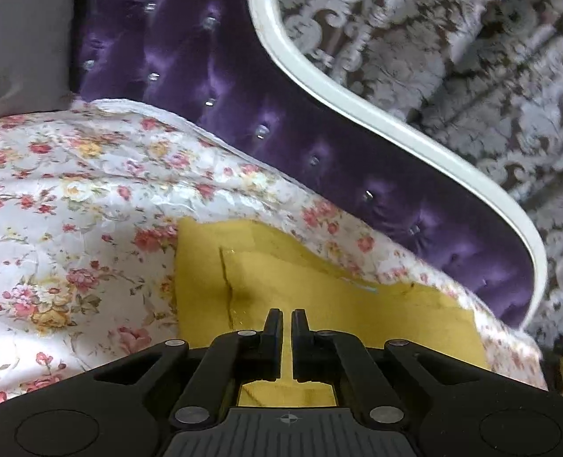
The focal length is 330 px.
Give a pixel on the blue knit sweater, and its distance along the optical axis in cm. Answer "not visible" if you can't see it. not visible
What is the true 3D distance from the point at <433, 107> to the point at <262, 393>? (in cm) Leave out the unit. 51.0
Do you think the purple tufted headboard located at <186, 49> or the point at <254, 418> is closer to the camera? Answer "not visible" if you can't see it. point at <254, 418>
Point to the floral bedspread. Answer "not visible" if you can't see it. <48, 221>
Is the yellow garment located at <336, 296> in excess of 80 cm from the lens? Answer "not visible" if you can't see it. No.
